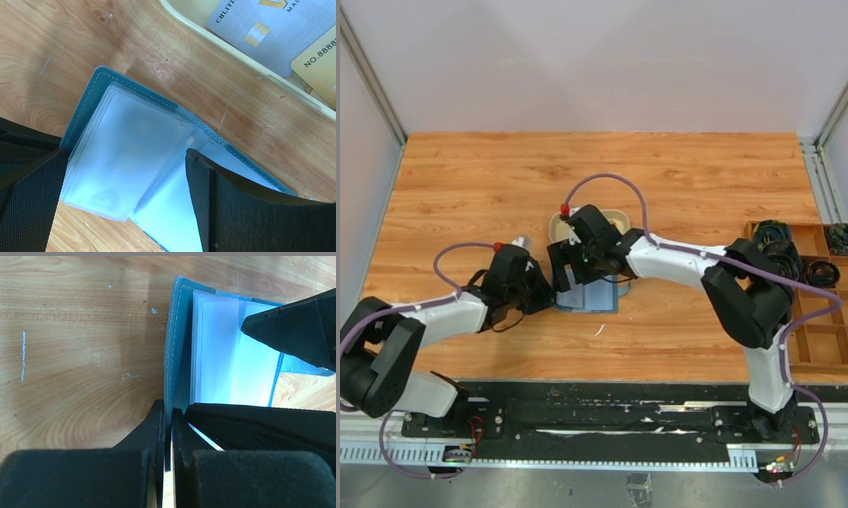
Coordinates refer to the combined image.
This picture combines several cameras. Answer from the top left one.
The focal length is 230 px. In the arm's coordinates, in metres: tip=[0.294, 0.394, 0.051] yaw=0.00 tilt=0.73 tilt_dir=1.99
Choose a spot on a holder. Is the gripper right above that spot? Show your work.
Holder: pixel (90, 92)
Going straight down, the gripper lands at: (126, 154)
Error right in the picture ≈ -0.019 m
Error up in the picture ≈ 0.041 m
Picture right, in the arm's axes = (cos(yaw), sin(yaw)) = (cos(0.00), sin(0.00)) = (1.000, 0.000)
Picture up, in the arm's axes = (-sin(yaw), cos(yaw)) = (0.000, 1.000)
Move = error right * picture right + error up * picture up = -0.019 * (1.000, 0.000) + 0.041 * (0.000, 1.000) = (-0.019, 0.041) m
Goal = tip + move = (0.294, 0.394) + (-0.019, 0.041) = (0.275, 0.435) m
Distance to move = sqrt((-0.019)^2 + 0.041^2) = 0.045 m
Lined up (within 0.02 m)? 0.045 >= 0.02, so no
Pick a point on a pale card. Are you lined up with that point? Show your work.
Pale card: pixel (266, 23)
Going straight down, the gripper lands at: (126, 154)
Error right in the picture ≈ 0.076 m
Error up in the picture ≈ 0.079 m
Picture right, in the arm's axes = (cos(yaw), sin(yaw)) = (cos(0.00), sin(0.00)) = (1.000, 0.000)
Picture up, in the arm's axes = (-sin(yaw), cos(yaw)) = (0.000, 1.000)
Move = error right * picture right + error up * picture up = 0.076 * (1.000, 0.000) + 0.079 * (0.000, 1.000) = (0.076, 0.079) m
Goal = tip + move = (0.294, 0.394) + (0.076, 0.079) = (0.370, 0.473) m
Distance to move = sqrt(0.076^2 + 0.079^2) = 0.110 m
Lined up (within 0.02 m)? 0.110 >= 0.02, so no
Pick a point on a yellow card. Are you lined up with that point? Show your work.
Yellow card: pixel (334, 60)
Going straight down, the gripper lands at: (126, 154)
Error right in the picture ≈ 0.109 m
Error up in the picture ≈ 0.059 m
Picture right, in the arm's axes = (cos(yaw), sin(yaw)) = (cos(0.00), sin(0.00)) = (1.000, 0.000)
Picture up, in the arm's axes = (-sin(yaw), cos(yaw)) = (0.000, 1.000)
Move = error right * picture right + error up * picture up = 0.109 * (1.000, 0.000) + 0.059 * (0.000, 1.000) = (0.109, 0.059) m
Goal = tip + move = (0.294, 0.394) + (0.109, 0.059) = (0.403, 0.453) m
Distance to move = sqrt(0.109^2 + 0.059^2) = 0.124 m
Lined up (within 0.02 m)? 0.124 >= 0.02, so no
